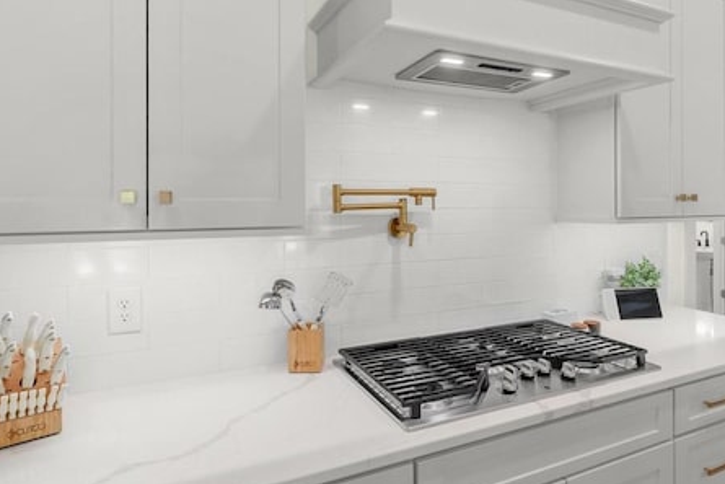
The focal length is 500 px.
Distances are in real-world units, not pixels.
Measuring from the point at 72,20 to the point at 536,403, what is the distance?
4.89 ft

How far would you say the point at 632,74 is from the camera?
156 cm

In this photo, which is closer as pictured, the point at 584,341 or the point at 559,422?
the point at 559,422

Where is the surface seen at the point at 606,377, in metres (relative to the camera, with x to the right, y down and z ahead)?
(0.76, 0.42, 1.52)

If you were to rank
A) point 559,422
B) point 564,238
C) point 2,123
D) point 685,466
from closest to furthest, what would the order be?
1. point 2,123
2. point 559,422
3. point 685,466
4. point 564,238

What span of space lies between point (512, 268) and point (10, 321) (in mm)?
1735

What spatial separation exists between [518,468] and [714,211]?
162 cm

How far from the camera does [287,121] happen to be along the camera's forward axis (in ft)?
4.39

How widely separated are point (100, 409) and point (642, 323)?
213 cm

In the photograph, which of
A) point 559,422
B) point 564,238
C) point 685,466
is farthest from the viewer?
point 564,238

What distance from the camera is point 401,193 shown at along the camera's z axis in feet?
5.99

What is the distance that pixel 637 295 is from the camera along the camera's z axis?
7.49ft

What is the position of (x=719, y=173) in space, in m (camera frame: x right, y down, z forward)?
(1.62, -0.31, 2.16)

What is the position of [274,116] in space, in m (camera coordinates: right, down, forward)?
(-0.23, -0.34, 1.32)

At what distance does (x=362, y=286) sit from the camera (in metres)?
1.87

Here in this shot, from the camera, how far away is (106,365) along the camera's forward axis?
156 cm

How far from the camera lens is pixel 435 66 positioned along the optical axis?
1530 mm

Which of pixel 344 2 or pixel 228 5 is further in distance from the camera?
pixel 344 2

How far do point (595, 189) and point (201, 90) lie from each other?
1.60 metres

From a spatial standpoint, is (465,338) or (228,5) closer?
(228,5)

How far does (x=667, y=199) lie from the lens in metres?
2.03

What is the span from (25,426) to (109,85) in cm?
81

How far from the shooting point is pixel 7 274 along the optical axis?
4.70 ft
